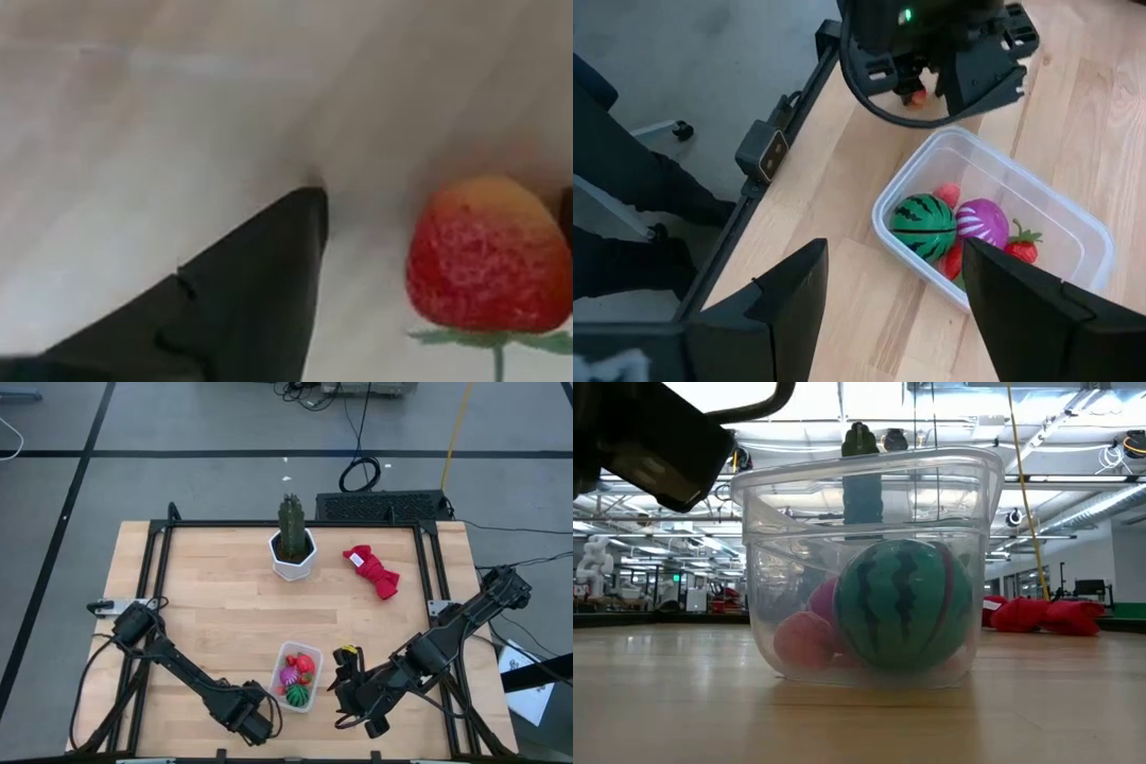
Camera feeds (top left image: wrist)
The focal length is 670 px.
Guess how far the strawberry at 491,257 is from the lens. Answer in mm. roughly 92 mm
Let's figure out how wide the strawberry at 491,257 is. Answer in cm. roughly 2.3 cm
